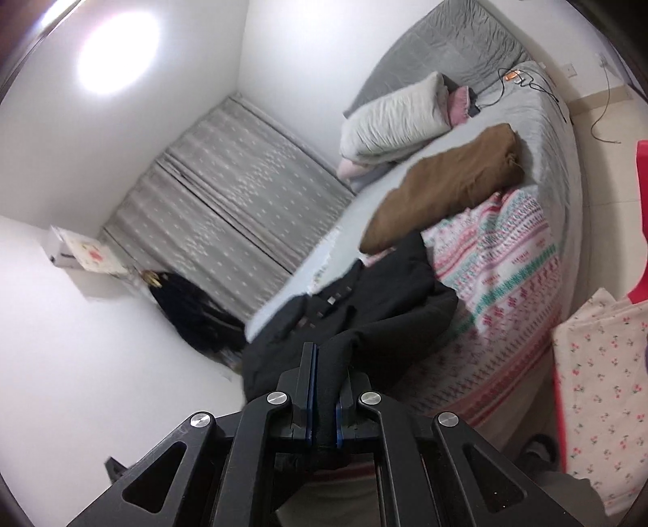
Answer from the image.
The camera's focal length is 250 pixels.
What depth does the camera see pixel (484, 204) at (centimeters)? The depth is 42.8 cm.
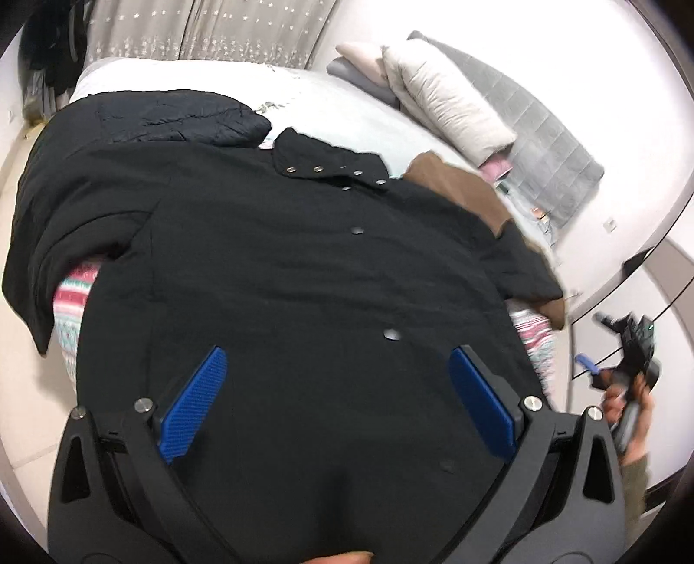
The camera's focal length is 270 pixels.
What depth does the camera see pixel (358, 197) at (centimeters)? The depth is 42.1 cm.
